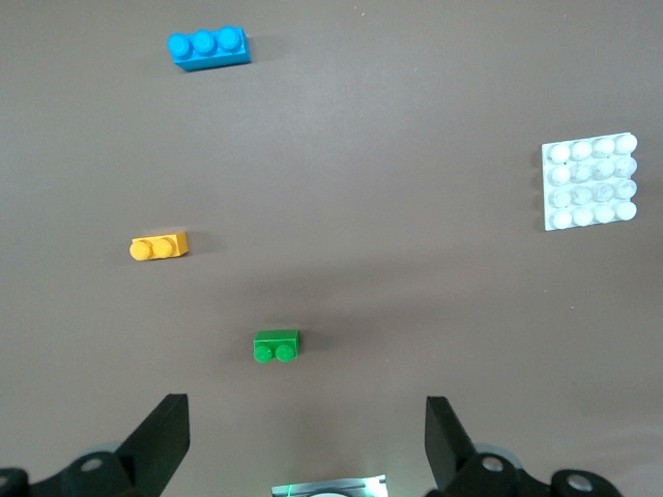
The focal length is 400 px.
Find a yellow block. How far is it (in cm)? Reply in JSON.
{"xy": [160, 245], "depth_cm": 54.0}
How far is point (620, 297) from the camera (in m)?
0.622
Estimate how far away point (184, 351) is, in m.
0.627
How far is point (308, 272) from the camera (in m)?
0.606
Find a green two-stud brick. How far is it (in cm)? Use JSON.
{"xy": [277, 346], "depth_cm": 58.1}
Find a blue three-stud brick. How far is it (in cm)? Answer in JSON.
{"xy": [209, 49], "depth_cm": 50.2}
